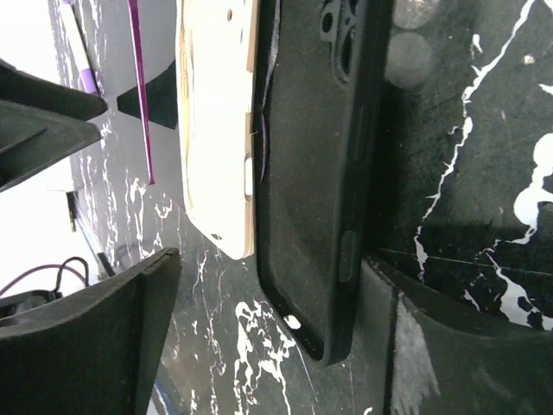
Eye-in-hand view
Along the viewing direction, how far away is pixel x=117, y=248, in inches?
20.2 inches
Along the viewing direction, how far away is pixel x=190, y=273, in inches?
12.1 inches
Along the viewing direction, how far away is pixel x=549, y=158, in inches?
3.6 inches
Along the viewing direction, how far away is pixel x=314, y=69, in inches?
5.5 inches
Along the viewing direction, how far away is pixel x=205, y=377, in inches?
13.0 inches
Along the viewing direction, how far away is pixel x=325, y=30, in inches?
4.9 inches
